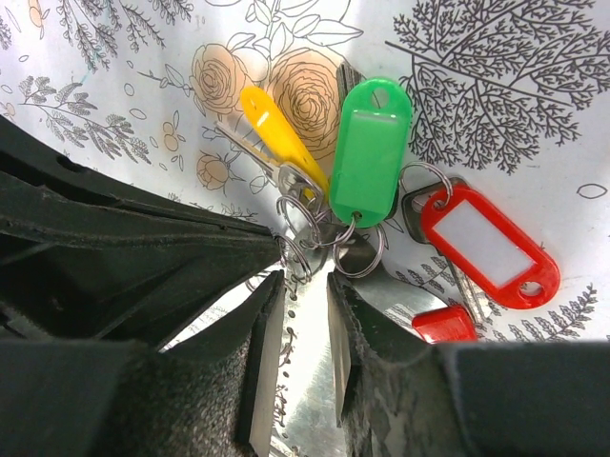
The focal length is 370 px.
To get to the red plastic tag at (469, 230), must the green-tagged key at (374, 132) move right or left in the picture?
right
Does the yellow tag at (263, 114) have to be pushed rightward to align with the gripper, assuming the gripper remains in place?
yes
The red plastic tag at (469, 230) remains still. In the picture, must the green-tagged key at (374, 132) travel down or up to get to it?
down
